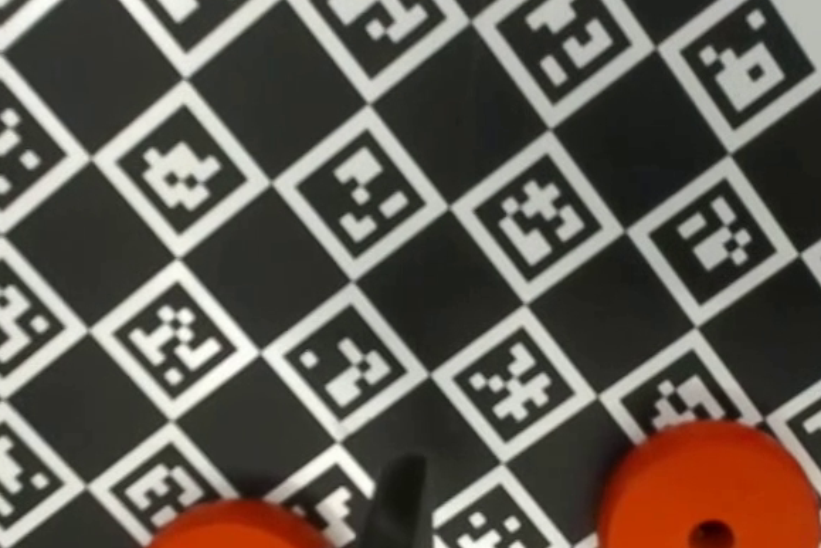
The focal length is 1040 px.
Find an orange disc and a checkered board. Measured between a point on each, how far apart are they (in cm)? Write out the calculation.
Orange disc: at (706, 524), depth ≈ 17.6 cm
Checkered board: at (209, 162), depth ≈ 16.2 cm
Gap in the image plane ≈ 9.9 cm
Depth gap = 17.6 - 16.2 = 1.4 cm
Distance = √(gap in the image plane² + depth gap²) = √(9.9² + 1.4²) = 10.0 cm
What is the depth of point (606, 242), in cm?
16.6
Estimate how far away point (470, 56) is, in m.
0.158
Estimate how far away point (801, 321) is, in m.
0.170
